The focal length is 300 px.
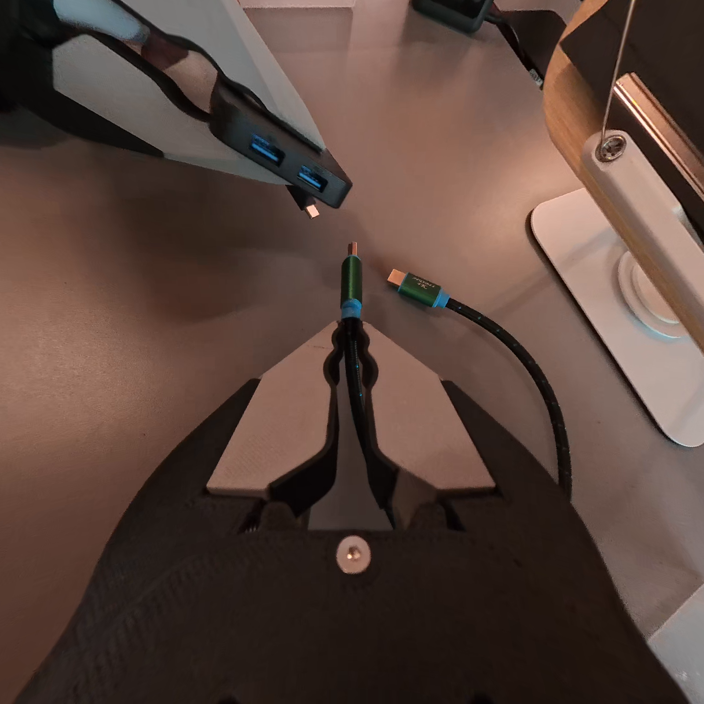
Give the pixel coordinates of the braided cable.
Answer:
(539, 378)

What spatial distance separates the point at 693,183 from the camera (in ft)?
0.44

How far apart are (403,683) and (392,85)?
35.5 cm

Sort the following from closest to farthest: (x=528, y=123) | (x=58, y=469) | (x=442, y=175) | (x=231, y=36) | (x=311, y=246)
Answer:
(x=231, y=36), (x=58, y=469), (x=311, y=246), (x=442, y=175), (x=528, y=123)

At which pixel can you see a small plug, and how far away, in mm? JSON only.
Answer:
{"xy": [313, 212], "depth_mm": 172}

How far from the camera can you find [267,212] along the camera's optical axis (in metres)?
0.20

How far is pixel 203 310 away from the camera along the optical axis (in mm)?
172

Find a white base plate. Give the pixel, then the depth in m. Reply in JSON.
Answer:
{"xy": [609, 323], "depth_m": 0.237}

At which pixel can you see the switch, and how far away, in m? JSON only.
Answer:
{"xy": [236, 125], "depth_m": 0.107}

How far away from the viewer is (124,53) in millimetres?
114

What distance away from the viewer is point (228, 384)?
0.540ft

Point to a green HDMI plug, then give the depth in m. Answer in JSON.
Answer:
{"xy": [351, 282], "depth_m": 0.148}

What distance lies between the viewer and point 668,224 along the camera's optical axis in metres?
0.14

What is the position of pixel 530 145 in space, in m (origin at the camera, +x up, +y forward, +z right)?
(0.196, 0.281, 0.169)

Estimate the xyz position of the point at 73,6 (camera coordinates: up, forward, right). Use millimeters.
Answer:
(134, 115, -108)

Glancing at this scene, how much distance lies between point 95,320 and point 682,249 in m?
0.29

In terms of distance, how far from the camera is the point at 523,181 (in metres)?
0.27

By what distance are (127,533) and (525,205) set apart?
0.32 metres

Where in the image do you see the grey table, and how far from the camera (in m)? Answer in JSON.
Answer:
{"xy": [114, 343], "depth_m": 0.157}

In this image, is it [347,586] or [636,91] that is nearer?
[347,586]

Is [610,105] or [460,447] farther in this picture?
[610,105]

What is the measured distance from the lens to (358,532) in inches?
2.08

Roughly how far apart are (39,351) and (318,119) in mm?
238
